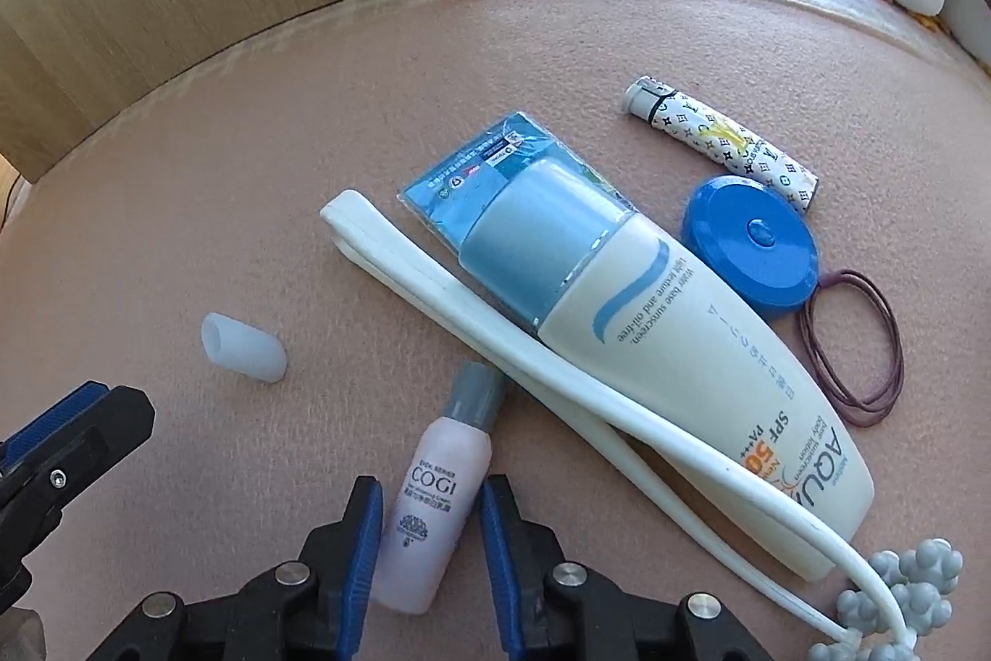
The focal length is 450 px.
**The small pink bottle — depth?**
Maybe 11.4 centimeters.

**Planning a pinch grasp on the small pink bottle: how wide is it?**
I'd say 1.9 centimeters.

